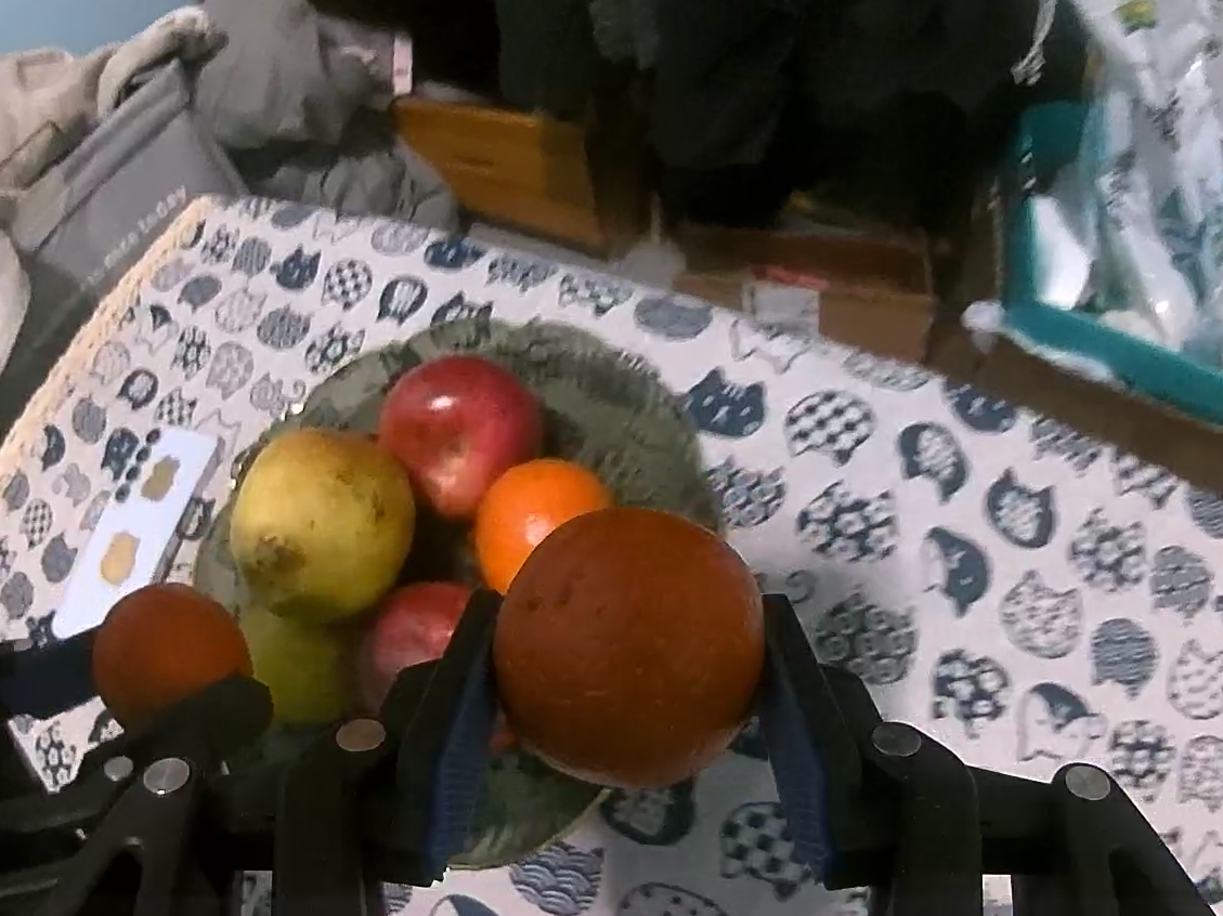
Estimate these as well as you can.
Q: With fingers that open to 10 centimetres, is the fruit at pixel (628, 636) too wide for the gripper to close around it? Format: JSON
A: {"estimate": false}
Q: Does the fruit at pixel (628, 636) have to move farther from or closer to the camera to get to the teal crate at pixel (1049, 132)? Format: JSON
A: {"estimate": "farther"}
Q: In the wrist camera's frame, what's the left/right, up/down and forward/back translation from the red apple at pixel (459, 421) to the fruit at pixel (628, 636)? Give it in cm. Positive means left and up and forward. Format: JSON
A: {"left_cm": -6.8, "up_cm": -3.6, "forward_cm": -17.8}
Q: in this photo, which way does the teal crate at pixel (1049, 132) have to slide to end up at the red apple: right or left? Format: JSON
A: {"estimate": "left"}
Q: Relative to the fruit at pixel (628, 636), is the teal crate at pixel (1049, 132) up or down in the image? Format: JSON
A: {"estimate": "up"}
